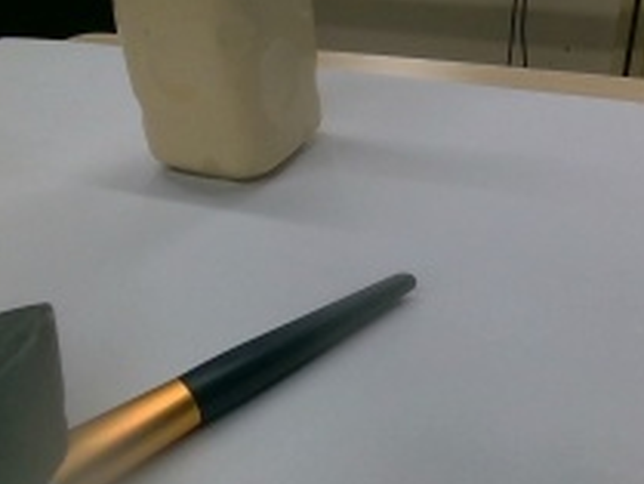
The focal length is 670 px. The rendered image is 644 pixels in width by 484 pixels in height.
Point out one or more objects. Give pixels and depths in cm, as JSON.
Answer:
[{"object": "cream square cup", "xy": [220, 53], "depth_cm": 31.7}]

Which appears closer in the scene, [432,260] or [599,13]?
[432,260]

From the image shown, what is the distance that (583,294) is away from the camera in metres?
0.253

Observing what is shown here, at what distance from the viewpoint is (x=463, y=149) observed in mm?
368

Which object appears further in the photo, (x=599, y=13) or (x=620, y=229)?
(x=599, y=13)

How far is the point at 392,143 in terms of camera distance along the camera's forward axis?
0.382m

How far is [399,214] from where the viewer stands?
31.6 centimetres

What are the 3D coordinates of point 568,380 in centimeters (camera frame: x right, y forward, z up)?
(8.1, 21.7, -4.6)

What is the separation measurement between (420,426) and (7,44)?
2.002 feet

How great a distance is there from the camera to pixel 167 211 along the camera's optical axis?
342 millimetres

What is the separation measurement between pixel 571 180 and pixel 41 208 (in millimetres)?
273

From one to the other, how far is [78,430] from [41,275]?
122 mm

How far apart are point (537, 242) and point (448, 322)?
66mm

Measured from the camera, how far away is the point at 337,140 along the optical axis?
1.295 feet

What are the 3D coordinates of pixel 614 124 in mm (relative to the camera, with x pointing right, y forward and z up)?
(164, 377, 65)

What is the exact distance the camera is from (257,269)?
0.290 m

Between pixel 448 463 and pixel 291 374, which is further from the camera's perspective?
pixel 291 374

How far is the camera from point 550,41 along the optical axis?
144.4 cm
